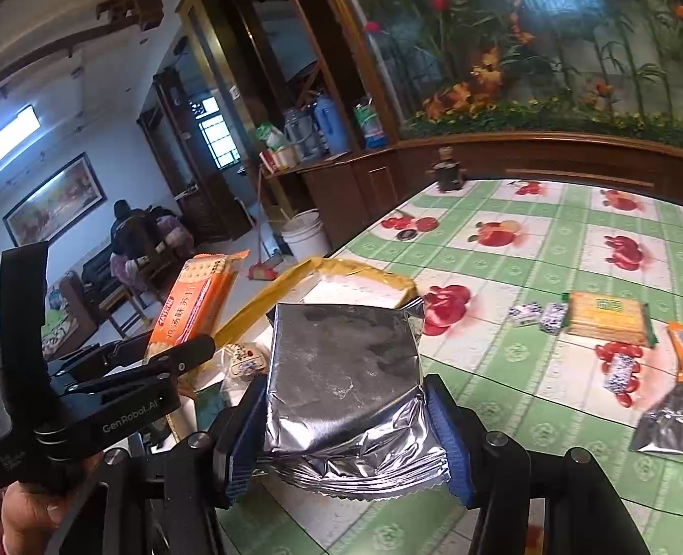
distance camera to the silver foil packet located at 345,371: 0.104 meters
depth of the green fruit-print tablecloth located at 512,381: 0.220 meters
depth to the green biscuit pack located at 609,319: 0.199 meters
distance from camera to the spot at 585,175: 0.849 meters
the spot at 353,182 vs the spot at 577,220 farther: The spot at 353,182
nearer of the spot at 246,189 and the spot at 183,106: The spot at 183,106
